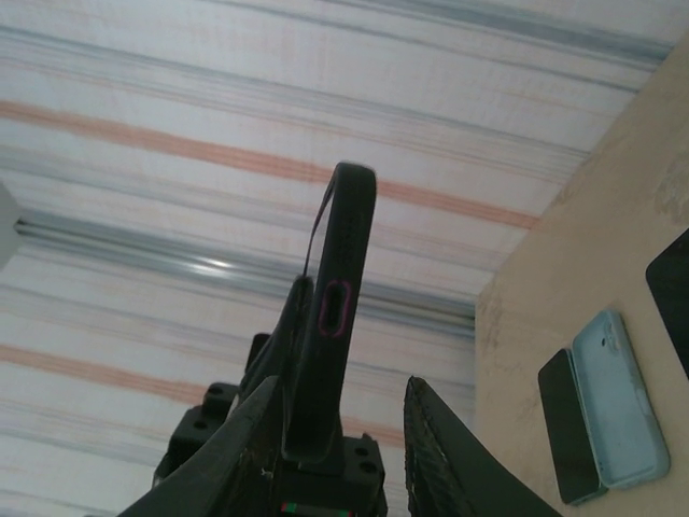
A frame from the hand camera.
How far from the camera would you say the point at (72, 138) is? Report lengths in inches. Just the number. 26.4
Measure how far the point at (648, 121) and the point at (354, 182) are from each other. Report lengths in inches. Just the number. 18.1
What's the length of the vector from the point at (630, 68) to the point at (494, 111)? Report lengths in inches. Just the number. 5.4
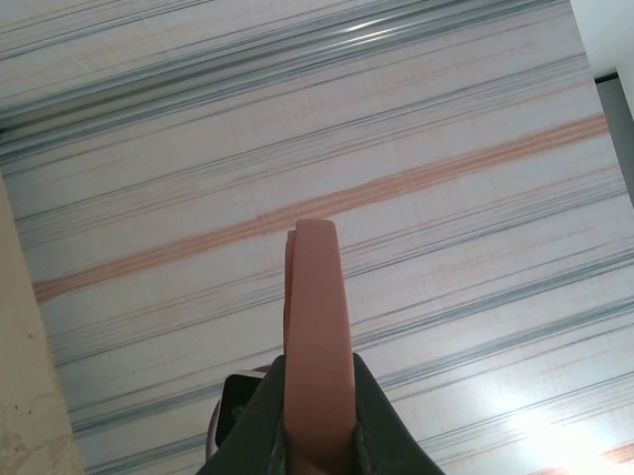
How far from the camera would you say the point at (386, 269) is? Report lengths in inches. Just the number. 27.7
Measure how far the point at (386, 269) and the point at (80, 404) are from each other. Report lengths in inches. Just the number. 20.9
What's the length of the vector from the point at (265, 400) to the point at (333, 474)? Report lengths in inches. Just the number. 0.6
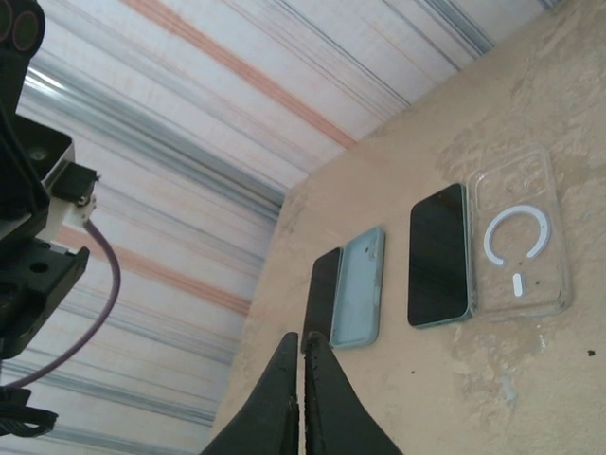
How far from the camera would you say the point at (141, 209) is? Report lengths in inches. Just the number. 29.6
Measure how far the point at (141, 209) and the point at (203, 321) are from each other. Report lengths in inches. Just the number. 10.2
What's the length of the vector from the point at (273, 210) to the point at (15, 347)? Report lengths in inches. Just the number. 29.9
